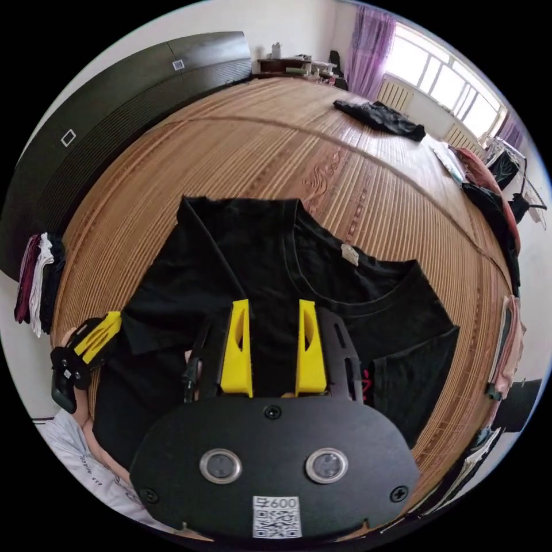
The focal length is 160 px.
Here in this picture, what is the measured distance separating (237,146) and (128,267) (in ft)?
1.39

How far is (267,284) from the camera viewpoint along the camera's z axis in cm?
26.6

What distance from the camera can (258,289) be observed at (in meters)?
0.26

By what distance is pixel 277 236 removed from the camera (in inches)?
10.92

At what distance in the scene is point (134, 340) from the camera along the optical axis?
0.24 meters

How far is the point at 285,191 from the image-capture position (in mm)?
310

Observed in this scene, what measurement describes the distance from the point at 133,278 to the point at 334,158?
1.863ft

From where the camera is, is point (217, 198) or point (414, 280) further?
point (217, 198)

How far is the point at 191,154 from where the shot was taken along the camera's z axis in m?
0.36

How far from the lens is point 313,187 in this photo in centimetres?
31.2

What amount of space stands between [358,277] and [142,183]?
628 millimetres

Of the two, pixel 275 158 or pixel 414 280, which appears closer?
pixel 414 280

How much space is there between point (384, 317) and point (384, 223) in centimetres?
19.8

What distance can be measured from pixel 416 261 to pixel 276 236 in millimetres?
285

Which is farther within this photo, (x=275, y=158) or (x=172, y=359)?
(x=275, y=158)

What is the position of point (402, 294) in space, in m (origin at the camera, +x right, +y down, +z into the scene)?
(0.248, 0.024, 0.252)

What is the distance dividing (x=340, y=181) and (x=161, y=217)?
16.78 inches

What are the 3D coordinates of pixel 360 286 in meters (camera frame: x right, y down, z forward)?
(0.153, 0.008, 0.259)

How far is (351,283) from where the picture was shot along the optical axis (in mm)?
262

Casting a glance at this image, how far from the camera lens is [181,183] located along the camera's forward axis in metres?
0.33

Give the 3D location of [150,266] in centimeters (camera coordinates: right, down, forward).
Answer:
(-25.2, -3.2, 27.8)
